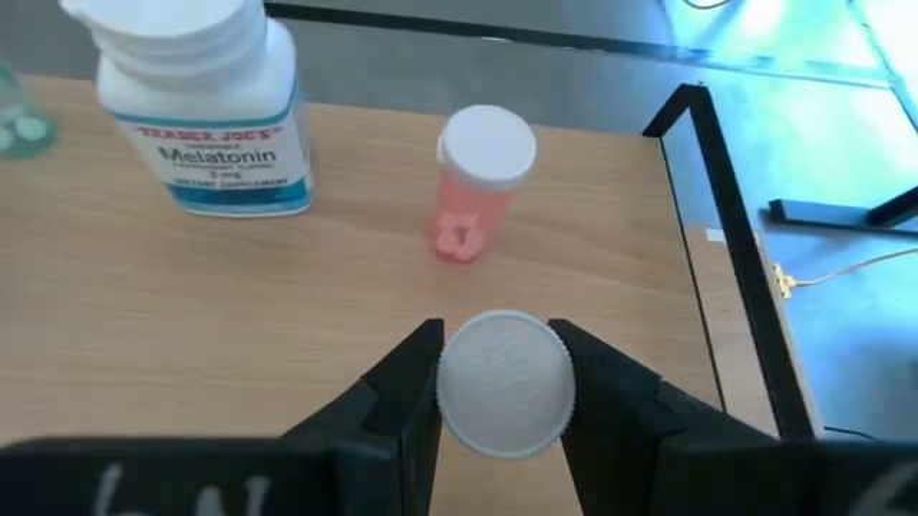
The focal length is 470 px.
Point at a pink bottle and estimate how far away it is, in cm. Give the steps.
Location: (485, 145)
Opposite edges: (441, 167), (510, 201)
Span in pixels = √((510 − 441)² + (201 − 167)²) = 77 px
True span ≈ 2.3 cm
Depth = focal length × true span / span in pixels = 470 × 2.3 / 77 = 14.0 cm
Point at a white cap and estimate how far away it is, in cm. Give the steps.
Location: (505, 371)
Opposite edges: (505, 311), (505, 457)
Span in pixels = 457 − 311 = 146 px
True span ≈ 2.7 cm
Depth = focal length × true span / span in pixels = 470 × 2.7 / 146 = 8.7 cm
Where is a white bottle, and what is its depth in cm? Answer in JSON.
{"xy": [195, 79], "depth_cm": 12.0}
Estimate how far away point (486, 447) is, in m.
0.087
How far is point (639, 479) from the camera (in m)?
0.067
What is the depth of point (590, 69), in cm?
164.7
